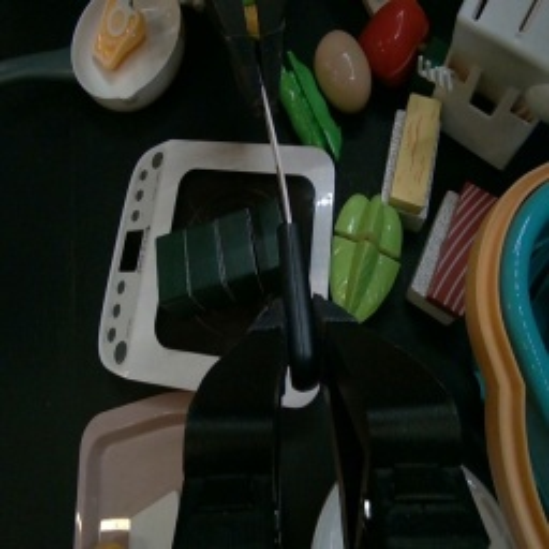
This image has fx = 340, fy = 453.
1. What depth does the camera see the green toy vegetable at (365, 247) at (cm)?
24.5 centimeters
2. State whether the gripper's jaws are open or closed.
The jaws are closed around a handle.
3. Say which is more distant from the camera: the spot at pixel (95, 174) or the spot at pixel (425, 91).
the spot at pixel (95, 174)
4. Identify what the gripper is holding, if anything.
It is holding a knife with a black handle.
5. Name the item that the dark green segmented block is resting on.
The toy cooktop
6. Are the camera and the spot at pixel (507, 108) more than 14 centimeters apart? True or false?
true
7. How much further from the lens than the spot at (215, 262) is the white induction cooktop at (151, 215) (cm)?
4.9 centimeters
